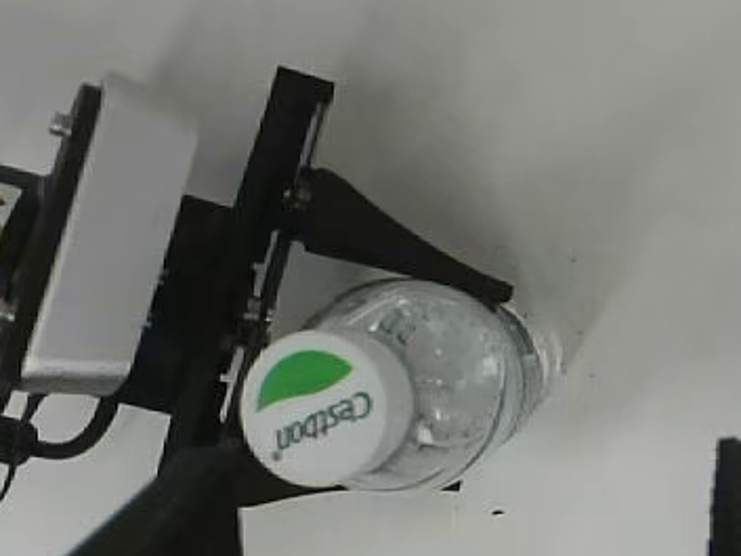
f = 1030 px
### Please report the left/right offset of the cap at pixel 328,408 from the gripper. I need it in cm. Format: JSON Use signs: + is left.
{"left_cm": 2.8}

### How far is the cap at pixel 328,408 from me, looking through this camera (cm)? Format: JSON
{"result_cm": 20.3}

